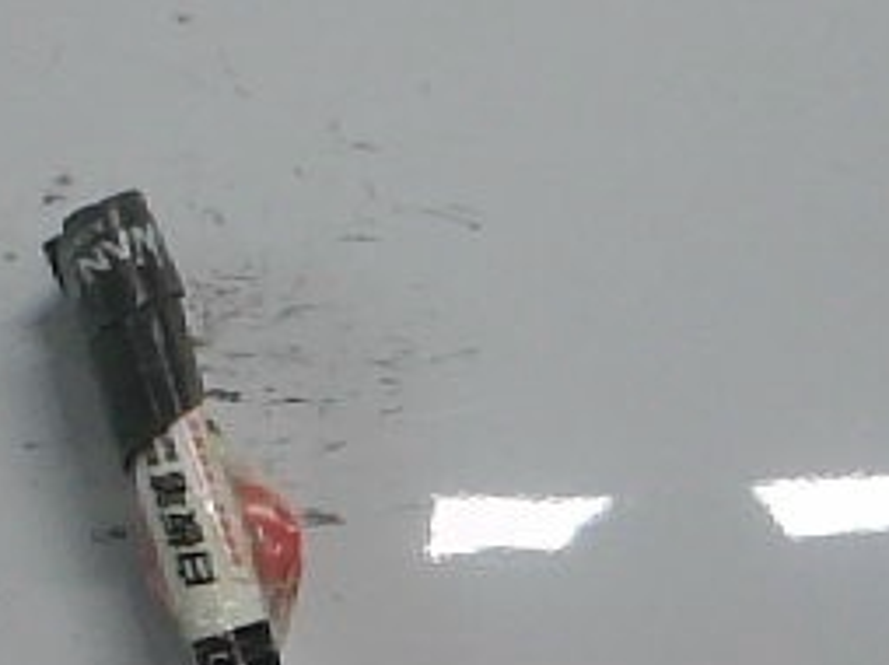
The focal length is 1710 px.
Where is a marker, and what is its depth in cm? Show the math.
Position in the image: (117, 271)
Edges: (149, 541), (239, 510)
Apparent size = √((239 − 149)² + (541 − 510)²) = 95 px
Real size ≈ 1.7 cm
Distance = focal length × real size ÷ apparent size = 1710 × 1.7 ÷ 95 = 30.6 cm
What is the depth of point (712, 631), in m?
0.33
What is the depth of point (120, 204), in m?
0.31
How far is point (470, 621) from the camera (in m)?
0.33
